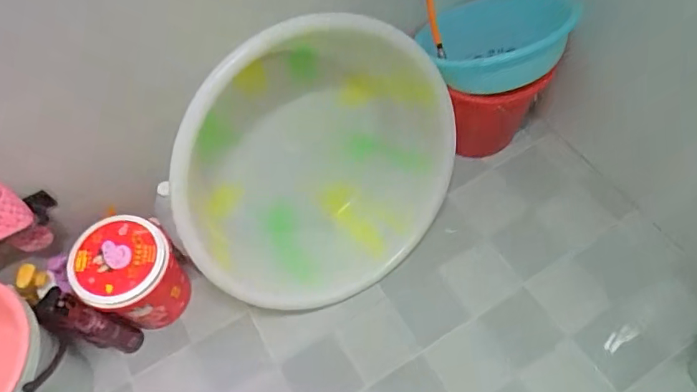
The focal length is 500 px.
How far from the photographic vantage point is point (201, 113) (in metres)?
0.874

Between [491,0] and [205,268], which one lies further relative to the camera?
[491,0]

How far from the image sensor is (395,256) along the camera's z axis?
1235 mm

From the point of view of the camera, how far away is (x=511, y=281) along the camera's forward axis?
3.988 feet

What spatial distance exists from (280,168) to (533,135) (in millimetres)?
730

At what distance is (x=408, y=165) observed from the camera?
124.1cm

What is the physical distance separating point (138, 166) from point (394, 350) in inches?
28.37

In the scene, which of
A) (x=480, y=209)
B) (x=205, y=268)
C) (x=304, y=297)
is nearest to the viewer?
(x=205, y=268)

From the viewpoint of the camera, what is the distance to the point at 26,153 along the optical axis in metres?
1.102

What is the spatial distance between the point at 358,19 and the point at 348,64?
13.7 centimetres

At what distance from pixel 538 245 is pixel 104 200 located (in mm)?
1070

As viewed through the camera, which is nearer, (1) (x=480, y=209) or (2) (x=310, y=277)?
(2) (x=310, y=277)

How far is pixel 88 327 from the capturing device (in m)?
1.003

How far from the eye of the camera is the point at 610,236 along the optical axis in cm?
124.0

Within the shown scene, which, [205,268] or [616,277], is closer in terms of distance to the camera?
[205,268]

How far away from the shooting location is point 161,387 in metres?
1.143

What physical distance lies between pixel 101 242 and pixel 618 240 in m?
1.208

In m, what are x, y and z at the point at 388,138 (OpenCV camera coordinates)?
(0.098, -0.139, 1.205)

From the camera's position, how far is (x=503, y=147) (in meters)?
1.380

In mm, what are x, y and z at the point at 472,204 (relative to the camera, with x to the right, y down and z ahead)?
(326, 22, 1301)

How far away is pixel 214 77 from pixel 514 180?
0.867m

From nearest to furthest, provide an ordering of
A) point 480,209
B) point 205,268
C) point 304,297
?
point 205,268, point 304,297, point 480,209

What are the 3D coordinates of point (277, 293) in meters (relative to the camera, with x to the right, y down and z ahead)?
(-0.157, 0.215, 1.098)
